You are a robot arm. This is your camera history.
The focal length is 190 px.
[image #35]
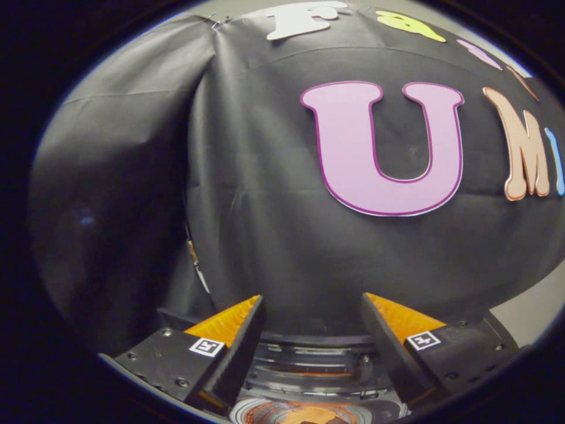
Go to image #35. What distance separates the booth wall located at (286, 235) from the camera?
37.0 centimetres
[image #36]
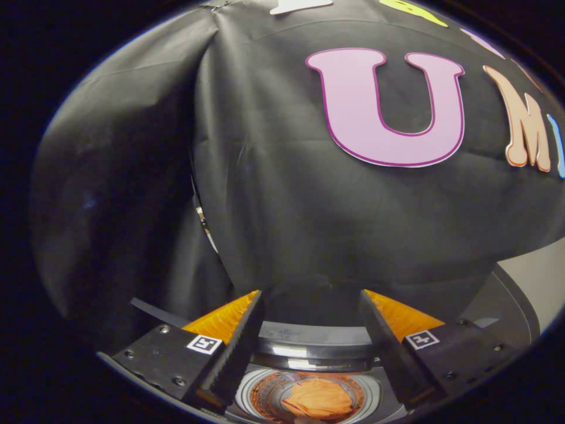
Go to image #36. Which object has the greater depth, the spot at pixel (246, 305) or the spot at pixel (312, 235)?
The spot at pixel (312, 235)
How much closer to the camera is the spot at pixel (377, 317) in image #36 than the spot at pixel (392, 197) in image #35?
20.6 centimetres
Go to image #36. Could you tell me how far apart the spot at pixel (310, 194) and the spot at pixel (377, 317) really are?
23.8 centimetres
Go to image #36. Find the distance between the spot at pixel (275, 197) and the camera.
31.8 centimetres
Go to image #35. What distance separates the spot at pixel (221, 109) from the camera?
32.2 centimetres
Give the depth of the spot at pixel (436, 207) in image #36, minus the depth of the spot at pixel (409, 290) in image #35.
-6.1 centimetres
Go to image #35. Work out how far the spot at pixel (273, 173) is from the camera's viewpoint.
36.2 centimetres
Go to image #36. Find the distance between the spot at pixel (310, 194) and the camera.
30.2 centimetres
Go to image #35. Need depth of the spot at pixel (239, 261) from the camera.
36.1 centimetres
